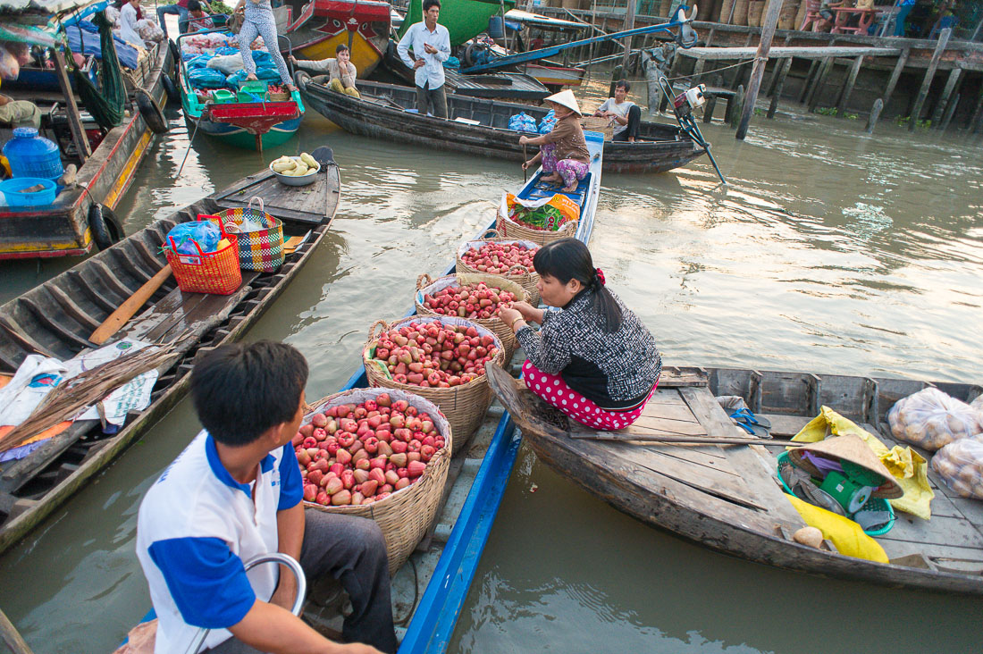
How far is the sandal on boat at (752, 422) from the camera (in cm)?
347.7
